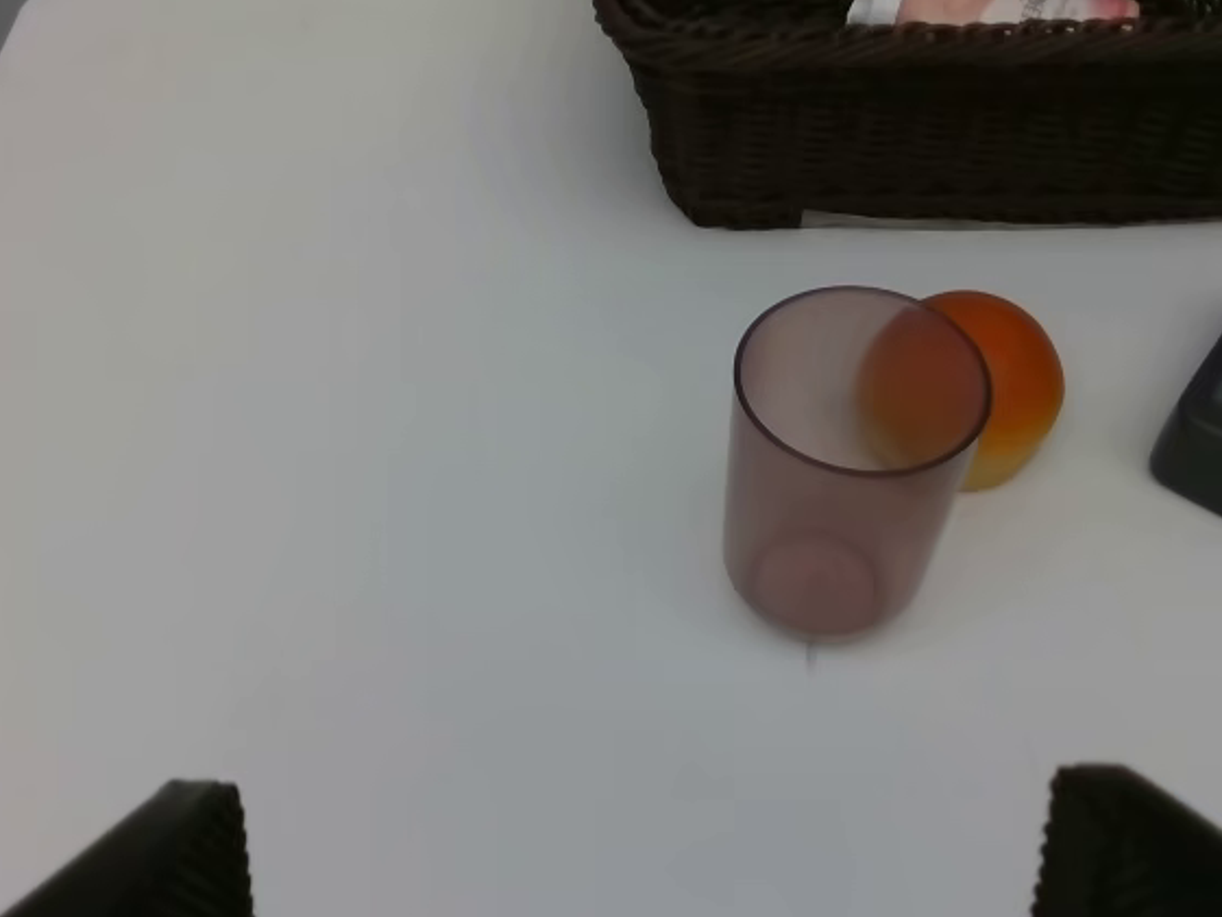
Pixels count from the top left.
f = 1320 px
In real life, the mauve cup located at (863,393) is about 11 centimeters long.
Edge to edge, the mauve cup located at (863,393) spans 6 centimeters.
